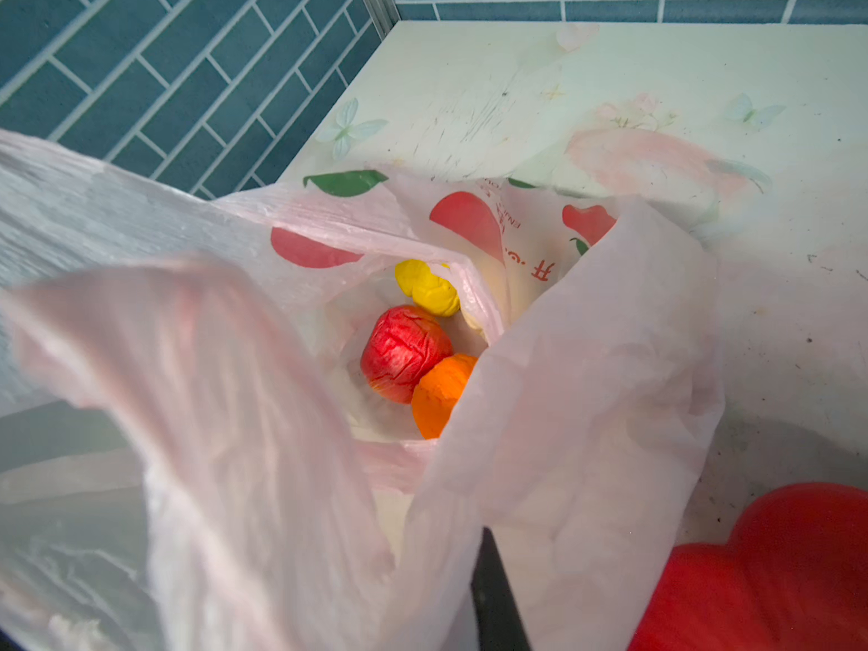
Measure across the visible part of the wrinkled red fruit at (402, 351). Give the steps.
True span ≈ 7.0 cm
Edges: (371, 387), (433, 316)
Span in the image = √((433 - 371)² + (387 - 316)²) = 94 px
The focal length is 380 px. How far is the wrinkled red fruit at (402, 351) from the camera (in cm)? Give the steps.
Depth = focal length × true span / span in the image = 380 × 7.0 / 94 = 28.3 cm
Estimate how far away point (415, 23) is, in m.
0.610
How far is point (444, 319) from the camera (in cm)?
30.9
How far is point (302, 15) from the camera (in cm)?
54.1
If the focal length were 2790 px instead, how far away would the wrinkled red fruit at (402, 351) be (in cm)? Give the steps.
Depth = focal length × true span / span in the image = 2790 × 7.0 / 94 = 207.8 cm
